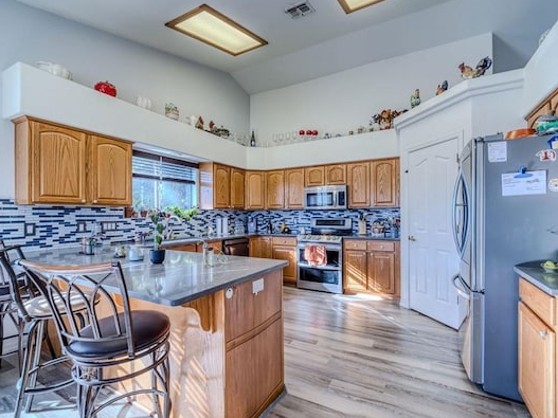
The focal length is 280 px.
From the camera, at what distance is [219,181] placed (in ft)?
15.7

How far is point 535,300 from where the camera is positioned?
1.53 m

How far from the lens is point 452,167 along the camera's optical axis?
3026 mm

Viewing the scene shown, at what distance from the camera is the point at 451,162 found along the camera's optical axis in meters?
3.04

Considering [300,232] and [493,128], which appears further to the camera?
[300,232]

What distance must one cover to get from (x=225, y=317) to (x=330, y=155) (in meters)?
3.90

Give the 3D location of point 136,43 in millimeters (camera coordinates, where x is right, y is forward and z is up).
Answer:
(-1963, 3861, 2268)

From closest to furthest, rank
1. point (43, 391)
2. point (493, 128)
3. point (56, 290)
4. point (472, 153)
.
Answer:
point (56, 290) → point (43, 391) → point (472, 153) → point (493, 128)

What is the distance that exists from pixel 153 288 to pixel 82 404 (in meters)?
0.59

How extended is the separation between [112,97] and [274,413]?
350 centimetres

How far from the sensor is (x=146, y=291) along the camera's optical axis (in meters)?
1.31

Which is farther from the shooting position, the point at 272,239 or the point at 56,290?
the point at 272,239

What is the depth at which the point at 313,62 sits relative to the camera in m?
4.90

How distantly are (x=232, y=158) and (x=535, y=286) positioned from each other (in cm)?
439

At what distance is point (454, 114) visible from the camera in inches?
118

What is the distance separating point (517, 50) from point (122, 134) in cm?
540

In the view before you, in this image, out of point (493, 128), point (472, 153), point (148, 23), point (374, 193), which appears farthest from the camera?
point (374, 193)

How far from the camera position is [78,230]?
3.21 m

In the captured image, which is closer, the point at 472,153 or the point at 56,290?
the point at 56,290

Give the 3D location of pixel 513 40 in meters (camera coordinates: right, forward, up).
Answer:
(3.21, 3.74, 2.31)

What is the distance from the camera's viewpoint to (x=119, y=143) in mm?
3323

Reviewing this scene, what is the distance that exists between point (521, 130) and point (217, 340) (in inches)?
97.1

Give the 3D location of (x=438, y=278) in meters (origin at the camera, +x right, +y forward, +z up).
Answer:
(1.89, 3.19, -0.83)
